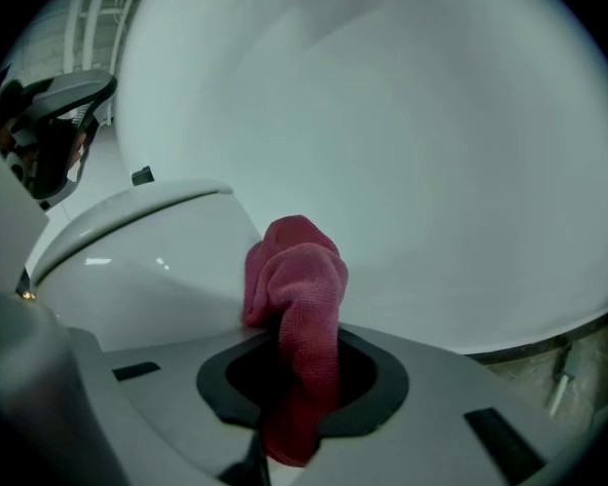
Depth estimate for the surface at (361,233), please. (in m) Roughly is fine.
around 0.23 meters
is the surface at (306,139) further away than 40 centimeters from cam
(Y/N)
N
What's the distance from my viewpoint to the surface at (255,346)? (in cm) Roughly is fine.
around 7 centimeters
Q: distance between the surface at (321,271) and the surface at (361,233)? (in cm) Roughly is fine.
around 17 centimeters
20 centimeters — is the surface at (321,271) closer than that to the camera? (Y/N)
Y
